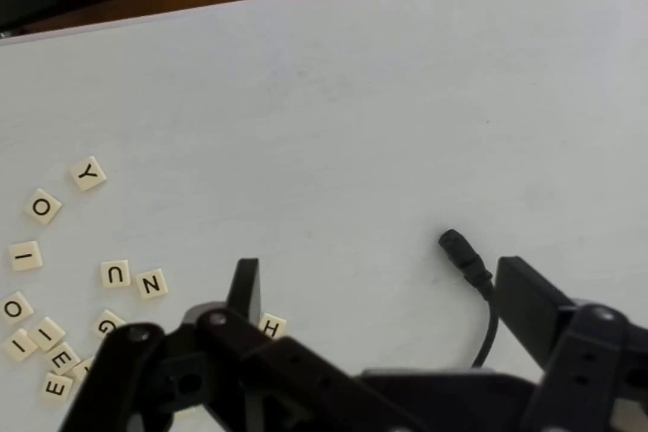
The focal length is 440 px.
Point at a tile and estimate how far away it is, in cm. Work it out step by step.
Position in the image: (23, 251)
Opposite edges: (10, 258), (40, 252)
Size in pixels = sqrt((40 - 10)^2 + (258 - 252)^2) = 31 px
True size: about 2.0 cm
Depth = focal length * true size / size in pixels = 440 * 2.0 / 31 = 28.4 cm
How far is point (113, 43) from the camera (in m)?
0.30
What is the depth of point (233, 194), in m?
0.32
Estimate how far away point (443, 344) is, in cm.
35.0
